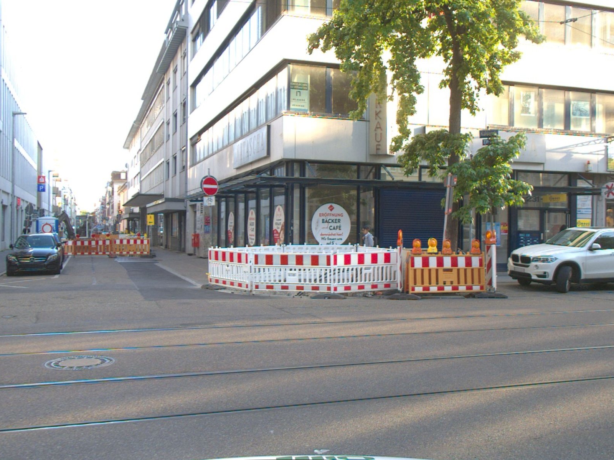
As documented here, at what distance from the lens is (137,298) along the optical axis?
14445mm

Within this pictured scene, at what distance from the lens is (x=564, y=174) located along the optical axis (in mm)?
24287

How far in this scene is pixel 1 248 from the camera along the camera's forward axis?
40.3 m

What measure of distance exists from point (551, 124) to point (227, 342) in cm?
1936

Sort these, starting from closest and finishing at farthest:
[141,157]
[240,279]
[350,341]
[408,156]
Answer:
[350,341] → [240,279] → [408,156] → [141,157]

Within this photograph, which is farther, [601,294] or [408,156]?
[408,156]

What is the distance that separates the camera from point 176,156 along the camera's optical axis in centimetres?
4462

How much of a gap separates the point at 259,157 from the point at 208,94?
11.6m

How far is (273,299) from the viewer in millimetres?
14687

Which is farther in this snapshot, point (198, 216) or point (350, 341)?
point (198, 216)

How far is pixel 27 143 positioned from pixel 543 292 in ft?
171

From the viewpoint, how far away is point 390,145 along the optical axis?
1688 centimetres

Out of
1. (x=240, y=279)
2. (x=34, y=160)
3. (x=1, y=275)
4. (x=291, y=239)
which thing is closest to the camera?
(x=240, y=279)

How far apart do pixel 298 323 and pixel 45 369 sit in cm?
453

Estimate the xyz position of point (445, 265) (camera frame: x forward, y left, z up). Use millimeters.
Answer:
(15549, -3460, -834)

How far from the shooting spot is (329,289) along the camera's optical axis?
15.3 metres

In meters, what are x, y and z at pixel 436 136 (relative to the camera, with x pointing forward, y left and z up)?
(17.38, -3.62, 2.50)

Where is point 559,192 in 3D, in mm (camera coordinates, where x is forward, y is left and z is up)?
(24583, -9911, 1407)

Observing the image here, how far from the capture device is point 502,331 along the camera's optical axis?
31.6 ft

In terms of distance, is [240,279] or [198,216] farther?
[198,216]

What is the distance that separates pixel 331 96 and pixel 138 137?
192 feet

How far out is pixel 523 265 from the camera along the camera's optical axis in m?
17.8

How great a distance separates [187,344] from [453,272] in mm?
9044
